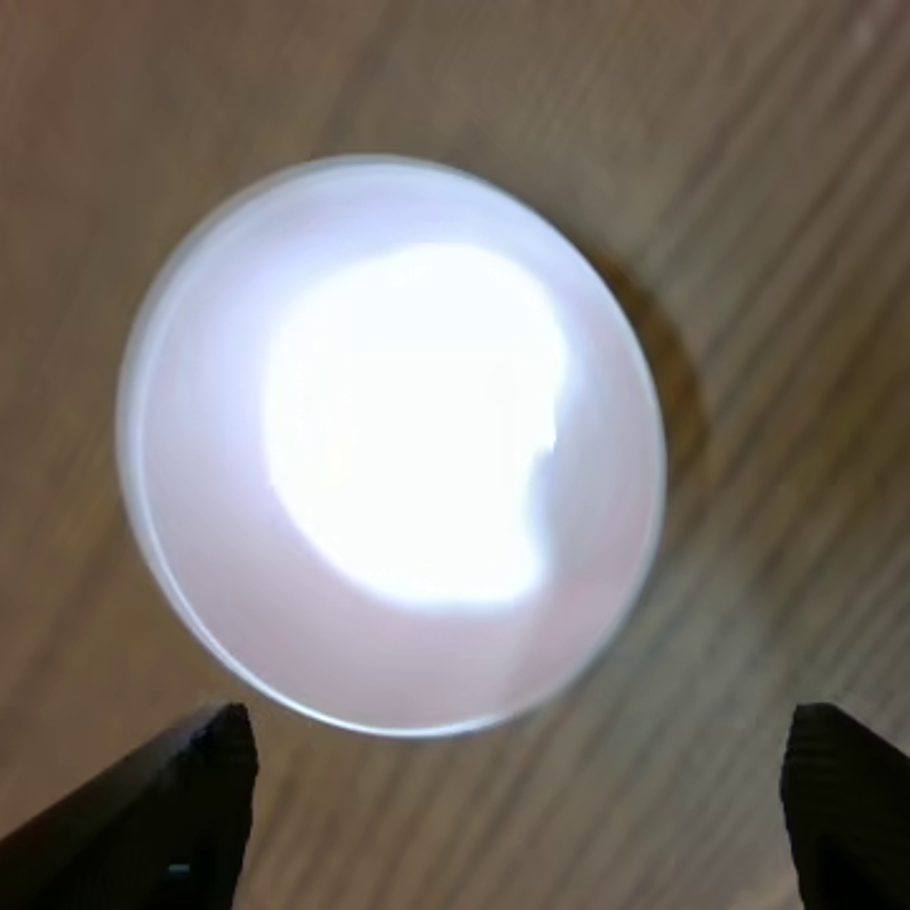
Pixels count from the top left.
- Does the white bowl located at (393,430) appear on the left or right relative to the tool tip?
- Hmm, left.
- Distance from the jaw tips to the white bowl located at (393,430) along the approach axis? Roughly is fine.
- I'd say 127 millimeters.
